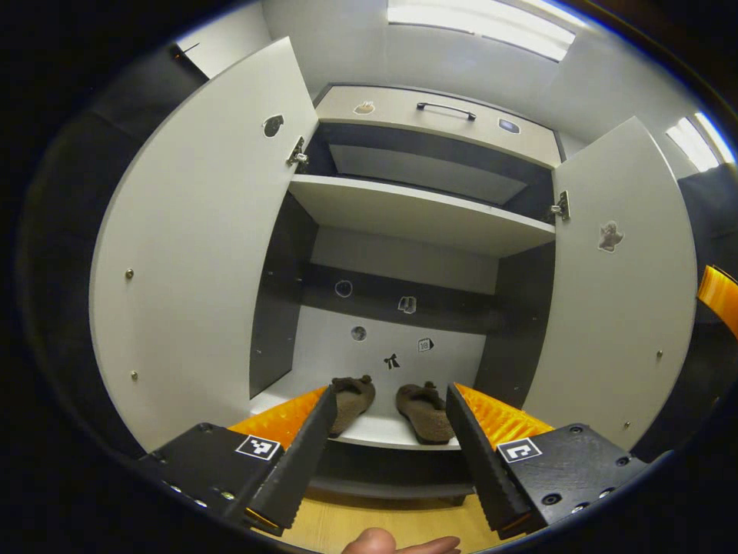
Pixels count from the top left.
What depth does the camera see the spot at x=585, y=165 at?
0.226 m
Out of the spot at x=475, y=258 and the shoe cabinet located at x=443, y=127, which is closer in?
the shoe cabinet located at x=443, y=127
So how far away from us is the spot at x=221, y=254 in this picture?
0.242 m
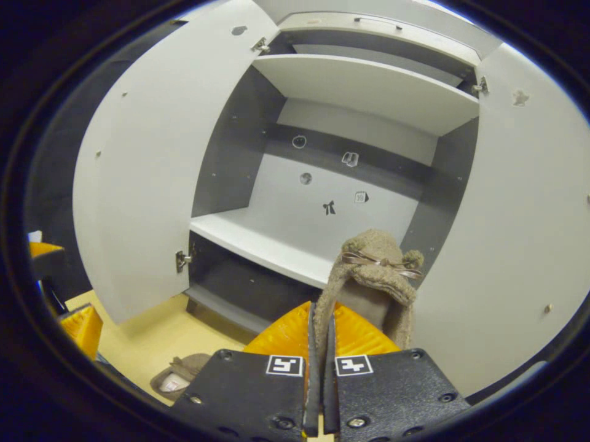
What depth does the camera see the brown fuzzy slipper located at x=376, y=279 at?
0.130 m
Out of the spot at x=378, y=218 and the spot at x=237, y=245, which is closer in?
the spot at x=237, y=245
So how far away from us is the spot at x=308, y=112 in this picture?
0.522 m
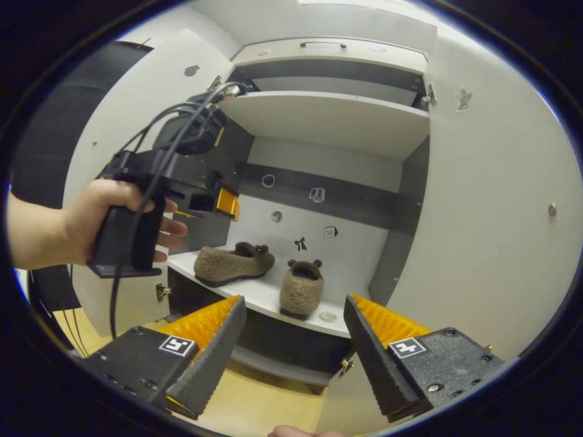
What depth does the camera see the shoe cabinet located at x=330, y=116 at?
0.350 m
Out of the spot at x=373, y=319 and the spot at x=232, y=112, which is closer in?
the spot at x=373, y=319
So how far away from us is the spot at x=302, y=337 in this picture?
0.462 m
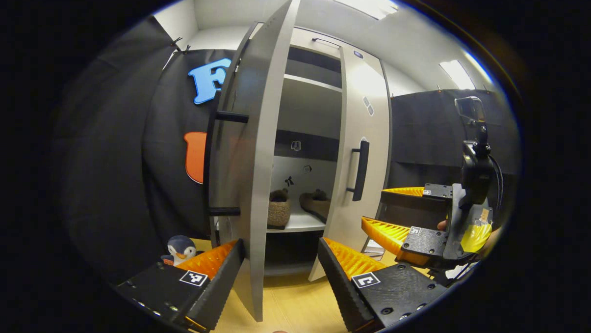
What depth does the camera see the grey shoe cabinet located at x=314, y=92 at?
0.423 m
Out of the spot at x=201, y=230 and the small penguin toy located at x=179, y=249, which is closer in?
the small penguin toy located at x=179, y=249
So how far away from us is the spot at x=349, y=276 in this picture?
0.074 m
